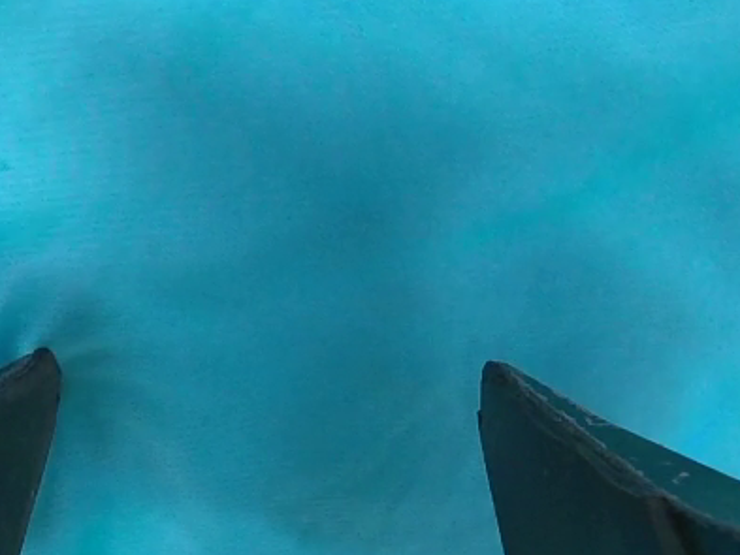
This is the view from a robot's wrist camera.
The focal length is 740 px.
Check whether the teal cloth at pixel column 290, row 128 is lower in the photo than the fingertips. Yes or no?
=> No
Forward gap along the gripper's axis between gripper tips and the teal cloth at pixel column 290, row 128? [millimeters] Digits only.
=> 36
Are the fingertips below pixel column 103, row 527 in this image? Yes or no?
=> No
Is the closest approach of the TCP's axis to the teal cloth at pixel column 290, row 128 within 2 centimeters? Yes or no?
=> No
